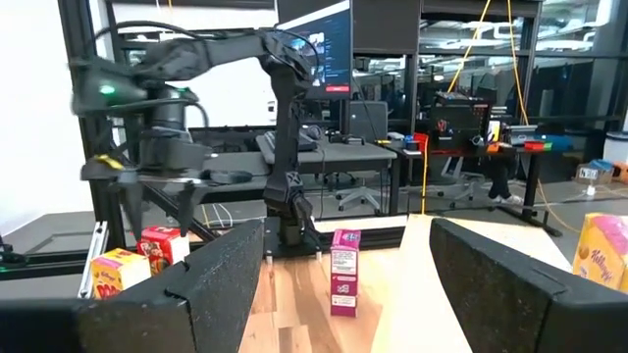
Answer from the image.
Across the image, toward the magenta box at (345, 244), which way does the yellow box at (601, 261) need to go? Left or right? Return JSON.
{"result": "left"}
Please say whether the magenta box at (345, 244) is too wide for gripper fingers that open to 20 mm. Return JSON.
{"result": true}
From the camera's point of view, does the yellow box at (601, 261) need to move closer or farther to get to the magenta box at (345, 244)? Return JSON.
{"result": "farther"}
